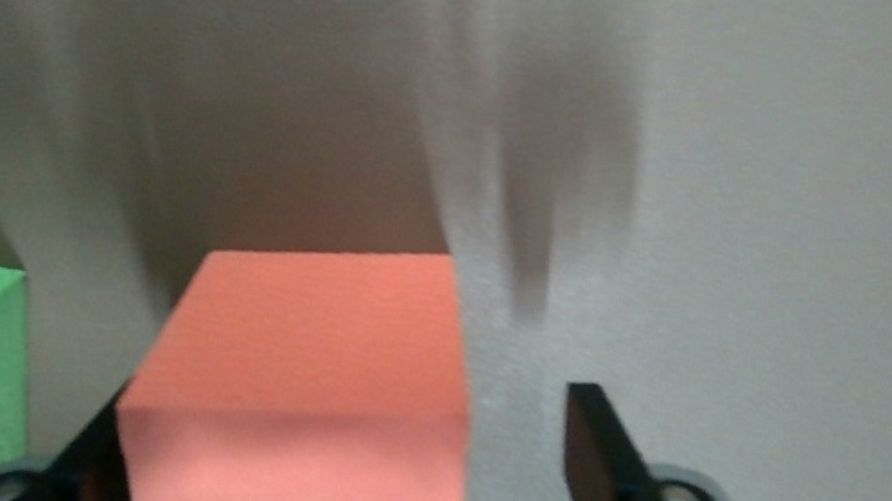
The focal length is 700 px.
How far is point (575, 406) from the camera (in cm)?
14.0
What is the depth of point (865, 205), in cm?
16.7
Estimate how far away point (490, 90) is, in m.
0.159
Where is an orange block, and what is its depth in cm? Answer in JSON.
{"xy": [298, 419], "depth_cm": 11.2}
